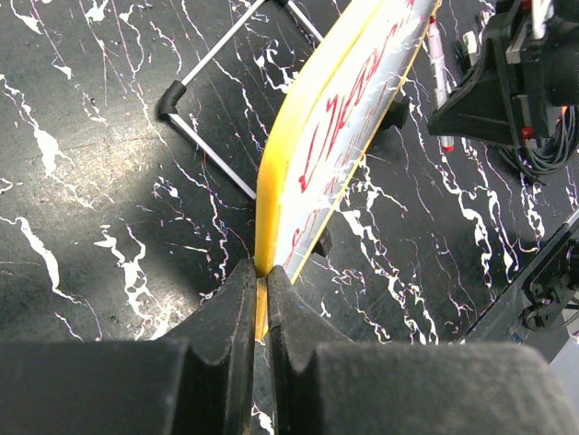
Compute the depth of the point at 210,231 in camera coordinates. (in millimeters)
297
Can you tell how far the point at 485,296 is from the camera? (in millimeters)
461
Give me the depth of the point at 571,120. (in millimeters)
554
